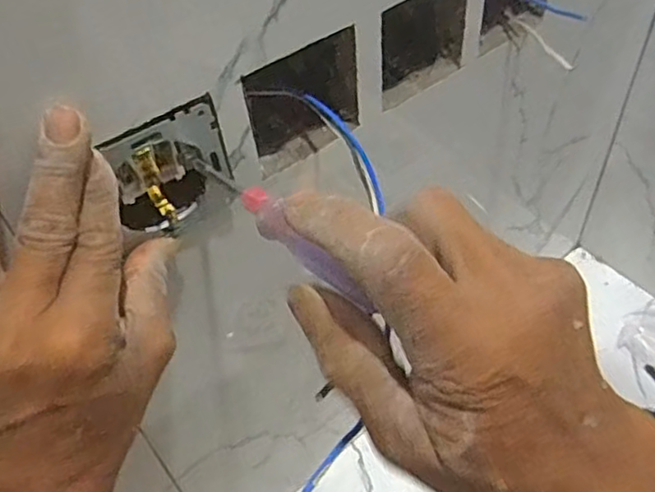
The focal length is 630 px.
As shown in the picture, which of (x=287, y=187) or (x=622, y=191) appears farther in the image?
(x=622, y=191)

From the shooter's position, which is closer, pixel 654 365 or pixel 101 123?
pixel 101 123

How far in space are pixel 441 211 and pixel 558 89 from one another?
39.3 centimetres

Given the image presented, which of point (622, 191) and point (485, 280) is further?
point (622, 191)

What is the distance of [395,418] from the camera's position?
21.0cm

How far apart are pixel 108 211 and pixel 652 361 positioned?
699mm

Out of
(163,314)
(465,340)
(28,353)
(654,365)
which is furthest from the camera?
(654,365)

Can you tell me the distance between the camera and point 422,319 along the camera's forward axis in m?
0.189

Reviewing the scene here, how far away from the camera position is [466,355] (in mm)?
192

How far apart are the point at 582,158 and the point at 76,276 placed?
603mm

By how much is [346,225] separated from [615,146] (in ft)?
2.088

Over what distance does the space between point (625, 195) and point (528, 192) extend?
188 mm

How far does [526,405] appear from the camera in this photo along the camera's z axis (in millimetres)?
204

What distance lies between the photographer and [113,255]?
27.4 cm

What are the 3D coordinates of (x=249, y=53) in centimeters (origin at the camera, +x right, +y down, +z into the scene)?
(-3.7, -9.5, 30.6)

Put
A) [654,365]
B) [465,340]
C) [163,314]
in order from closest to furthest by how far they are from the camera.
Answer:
[465,340], [163,314], [654,365]

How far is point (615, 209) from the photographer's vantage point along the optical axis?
2.548ft

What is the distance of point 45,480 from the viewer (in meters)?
0.271

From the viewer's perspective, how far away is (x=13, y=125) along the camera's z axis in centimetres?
25.7

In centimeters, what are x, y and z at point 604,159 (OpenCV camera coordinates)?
(33.7, -10.6, 73.6)

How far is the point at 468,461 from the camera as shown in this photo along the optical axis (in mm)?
204

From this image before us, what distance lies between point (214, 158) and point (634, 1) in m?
0.497

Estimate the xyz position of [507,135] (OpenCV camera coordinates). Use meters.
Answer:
(0.159, -0.098, 0.540)
